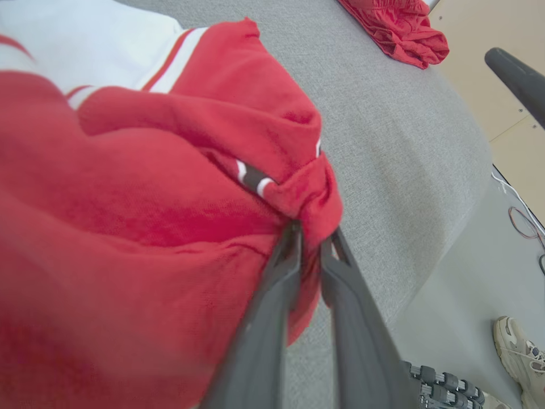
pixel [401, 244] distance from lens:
20 cm
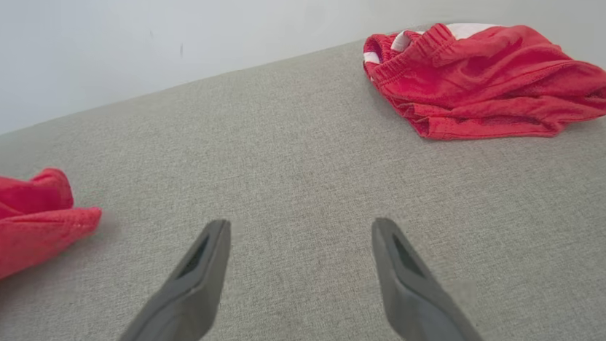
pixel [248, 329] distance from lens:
18 cm
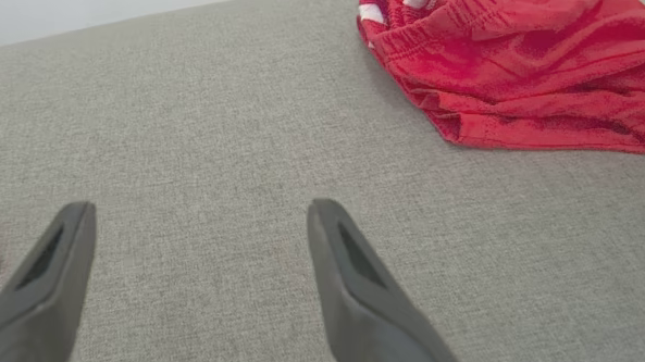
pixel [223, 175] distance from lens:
26 cm
